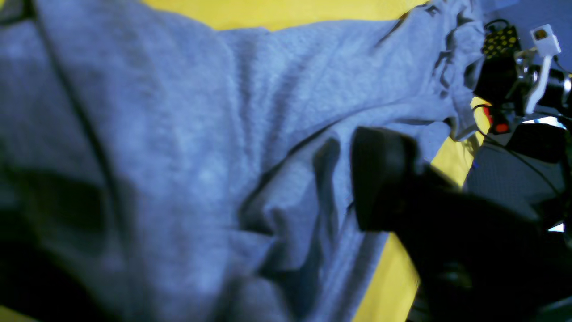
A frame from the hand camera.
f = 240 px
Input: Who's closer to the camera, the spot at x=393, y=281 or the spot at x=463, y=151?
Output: The spot at x=393, y=281.
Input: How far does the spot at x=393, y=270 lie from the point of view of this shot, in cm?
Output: ~19.2 cm.
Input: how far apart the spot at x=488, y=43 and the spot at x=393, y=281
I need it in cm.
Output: ~99.8 cm.
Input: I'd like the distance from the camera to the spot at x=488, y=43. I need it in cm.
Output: ~81.6 cm.
